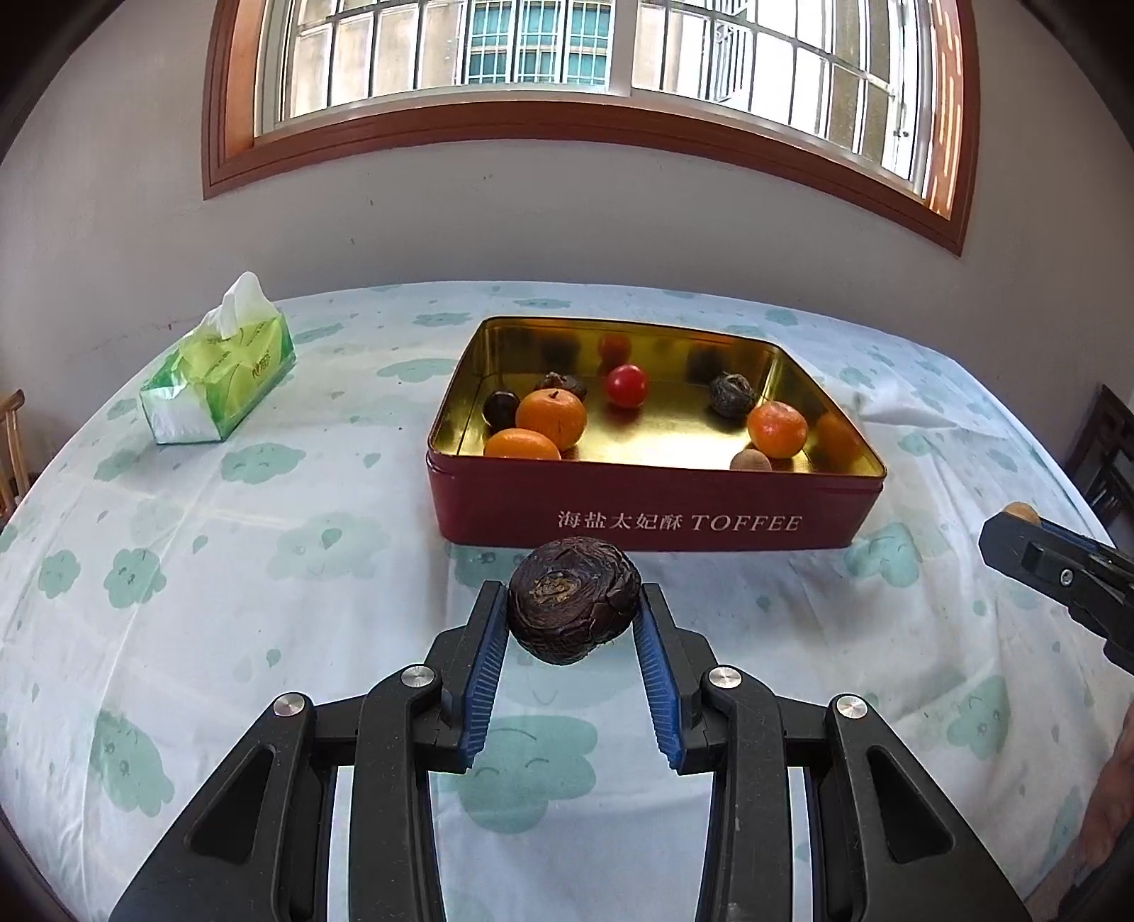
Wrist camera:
### If the green tissue pack were moved to the other side of the dark wrinkled passion fruit @ <573, 593>, which way would it travel in the picture, left or right?
Right

### Which would survive longer if the image were gradually cropped from the right: the green tissue pack or the dark wrinkled passion fruit @ <573, 593>?
The green tissue pack

### A time-of-flight sensor at the camera times light round trips. Which gives the shorter round trip: the red tomato @ <628, 385> or the dark wrinkled passion fruit @ <573, 593>?
The dark wrinkled passion fruit

### If rows were numbered upward starting from the bottom edge, which of the green tissue pack or the dark wrinkled passion fruit @ <573, 593> would be in a higher-numbered row?
The green tissue pack

### Would a camera move just long enough to touch the dark wrinkled passion fruit @ <573, 593> be too short to touch the red tomato @ <628, 385>?
Yes

